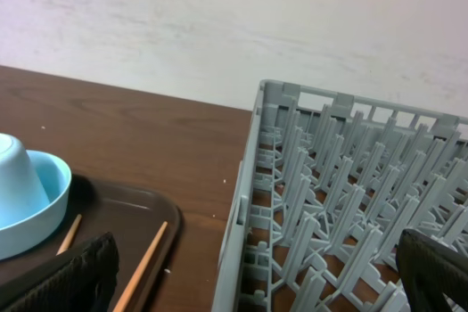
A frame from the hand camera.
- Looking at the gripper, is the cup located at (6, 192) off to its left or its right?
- left
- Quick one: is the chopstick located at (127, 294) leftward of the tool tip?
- yep
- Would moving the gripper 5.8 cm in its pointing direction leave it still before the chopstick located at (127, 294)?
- yep
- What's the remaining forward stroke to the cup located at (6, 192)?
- about 4.9 in
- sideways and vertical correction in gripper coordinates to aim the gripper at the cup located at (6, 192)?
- left by 7.9 in and down by 2.2 in
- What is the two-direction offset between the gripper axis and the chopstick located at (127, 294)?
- left by 4.0 in and down by 5.3 in
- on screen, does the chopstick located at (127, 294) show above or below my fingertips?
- below
